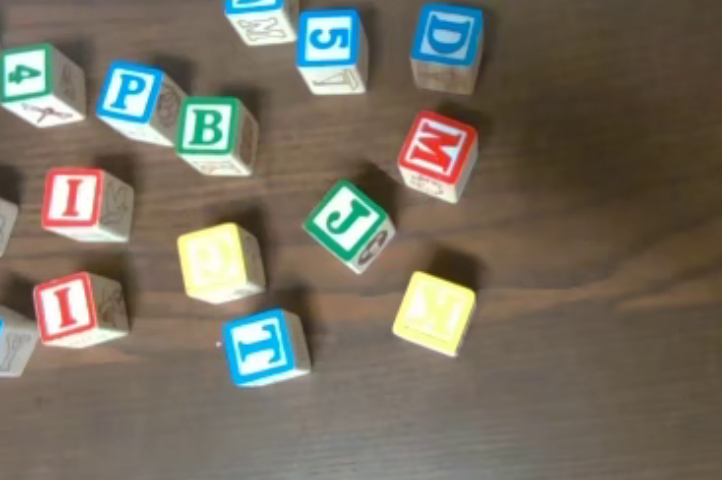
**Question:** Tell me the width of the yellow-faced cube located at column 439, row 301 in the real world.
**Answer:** 31 millimeters.

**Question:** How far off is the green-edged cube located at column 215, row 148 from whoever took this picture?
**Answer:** 311 millimeters.

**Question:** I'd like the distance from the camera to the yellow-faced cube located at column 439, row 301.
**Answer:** 288 millimeters.

